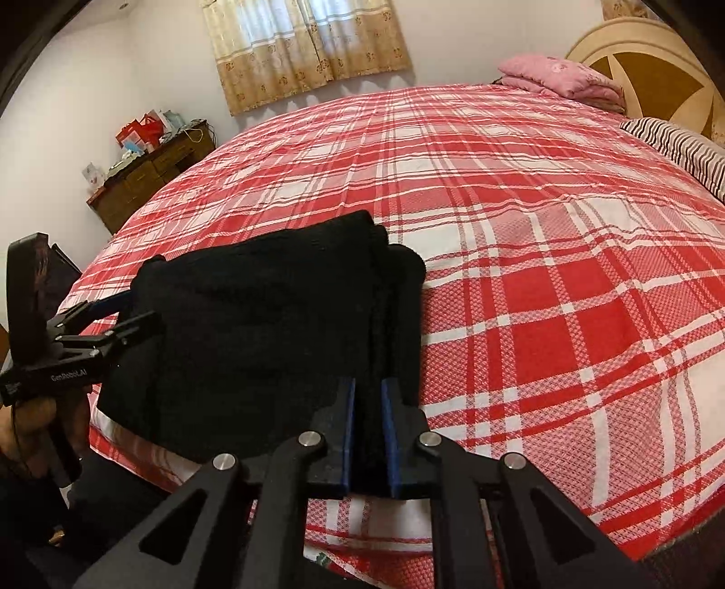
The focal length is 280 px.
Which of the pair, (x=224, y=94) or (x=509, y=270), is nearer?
(x=509, y=270)

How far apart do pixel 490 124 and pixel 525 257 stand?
42.2cm

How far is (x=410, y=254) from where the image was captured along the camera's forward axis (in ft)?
0.522

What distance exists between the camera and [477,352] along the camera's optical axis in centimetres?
13.1

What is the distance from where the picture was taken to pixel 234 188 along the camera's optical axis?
1.374 feet

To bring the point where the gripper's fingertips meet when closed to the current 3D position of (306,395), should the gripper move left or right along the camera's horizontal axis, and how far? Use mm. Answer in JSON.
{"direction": "left", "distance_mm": 28}

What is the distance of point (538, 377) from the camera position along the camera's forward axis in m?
0.113

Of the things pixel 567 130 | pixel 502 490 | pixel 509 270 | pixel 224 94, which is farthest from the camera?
pixel 224 94

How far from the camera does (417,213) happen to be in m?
0.226

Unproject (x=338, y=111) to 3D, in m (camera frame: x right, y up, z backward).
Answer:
(-0.092, 0.681, -0.770)

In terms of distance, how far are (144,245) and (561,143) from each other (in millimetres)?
744

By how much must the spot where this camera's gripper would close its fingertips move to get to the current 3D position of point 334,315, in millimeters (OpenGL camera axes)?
(-16, 34, -9)

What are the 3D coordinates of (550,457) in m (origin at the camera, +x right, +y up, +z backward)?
(0.081, -0.064, -0.089)

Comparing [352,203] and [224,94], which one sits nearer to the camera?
[352,203]

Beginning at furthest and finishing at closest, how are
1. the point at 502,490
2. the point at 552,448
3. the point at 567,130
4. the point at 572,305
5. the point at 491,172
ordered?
the point at 567,130
the point at 491,172
the point at 572,305
the point at 552,448
the point at 502,490

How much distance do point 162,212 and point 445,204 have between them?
598mm

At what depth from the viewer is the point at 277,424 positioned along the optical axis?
0.117m

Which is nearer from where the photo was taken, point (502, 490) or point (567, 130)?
point (502, 490)

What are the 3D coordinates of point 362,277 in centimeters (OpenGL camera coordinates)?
(-0.1, 1.8, -14.6)

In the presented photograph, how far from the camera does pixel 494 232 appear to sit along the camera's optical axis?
18.7 cm

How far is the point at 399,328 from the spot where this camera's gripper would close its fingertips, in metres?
0.032

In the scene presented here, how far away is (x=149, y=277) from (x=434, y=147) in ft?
1.247

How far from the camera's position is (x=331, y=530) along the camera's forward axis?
90 mm

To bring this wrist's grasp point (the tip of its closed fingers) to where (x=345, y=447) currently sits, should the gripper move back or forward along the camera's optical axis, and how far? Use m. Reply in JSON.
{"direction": "back", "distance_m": 0.057}

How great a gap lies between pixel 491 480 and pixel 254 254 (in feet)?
0.542

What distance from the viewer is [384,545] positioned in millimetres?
82

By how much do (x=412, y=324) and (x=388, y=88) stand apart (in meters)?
2.388
